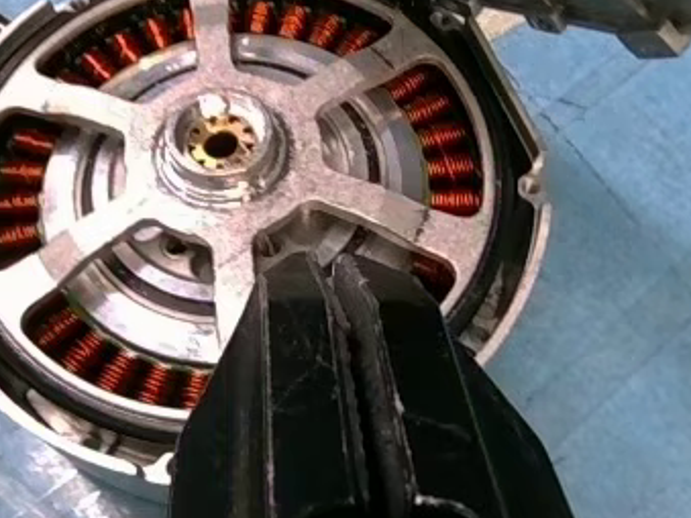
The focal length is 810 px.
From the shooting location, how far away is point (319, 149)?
0.402 feet

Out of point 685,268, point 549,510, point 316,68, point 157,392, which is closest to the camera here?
point 549,510

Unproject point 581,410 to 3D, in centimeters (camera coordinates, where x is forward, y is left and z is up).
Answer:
(14.5, -3.9, -2.5)

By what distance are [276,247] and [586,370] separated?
2.47 inches

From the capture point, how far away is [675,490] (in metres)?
0.140

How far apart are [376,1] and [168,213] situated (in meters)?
0.053

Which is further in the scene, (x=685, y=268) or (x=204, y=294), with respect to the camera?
(x=685, y=268)

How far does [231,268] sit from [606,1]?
2.46 inches

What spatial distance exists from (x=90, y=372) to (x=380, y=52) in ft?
0.226

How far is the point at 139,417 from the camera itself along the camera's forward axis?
110 mm

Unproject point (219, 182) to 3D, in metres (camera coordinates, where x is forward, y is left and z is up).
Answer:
(0.118, 0.019, 0.011)

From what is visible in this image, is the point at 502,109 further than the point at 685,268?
No

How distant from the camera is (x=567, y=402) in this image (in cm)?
14.5

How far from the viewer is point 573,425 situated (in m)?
0.144

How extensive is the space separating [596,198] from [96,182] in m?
0.094

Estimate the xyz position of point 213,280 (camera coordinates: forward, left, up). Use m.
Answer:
(0.120, 0.020, -0.003)

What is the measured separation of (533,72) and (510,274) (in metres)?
0.071

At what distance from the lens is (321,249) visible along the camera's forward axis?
0.388ft

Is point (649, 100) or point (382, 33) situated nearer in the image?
point (382, 33)

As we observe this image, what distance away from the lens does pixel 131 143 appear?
0.122 metres

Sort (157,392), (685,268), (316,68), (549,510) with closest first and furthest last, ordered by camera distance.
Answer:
(549,510) → (157,392) → (316,68) → (685,268)

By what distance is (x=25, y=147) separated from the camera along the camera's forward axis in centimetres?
12.6

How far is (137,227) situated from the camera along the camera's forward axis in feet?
0.388
